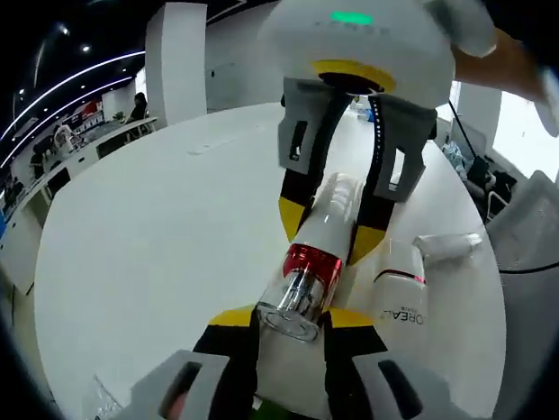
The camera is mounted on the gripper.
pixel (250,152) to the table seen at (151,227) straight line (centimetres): 24
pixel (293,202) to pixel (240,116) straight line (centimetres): 78
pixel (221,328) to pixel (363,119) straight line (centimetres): 104
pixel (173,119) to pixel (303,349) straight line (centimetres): 273
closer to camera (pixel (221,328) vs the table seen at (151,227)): pixel (221,328)
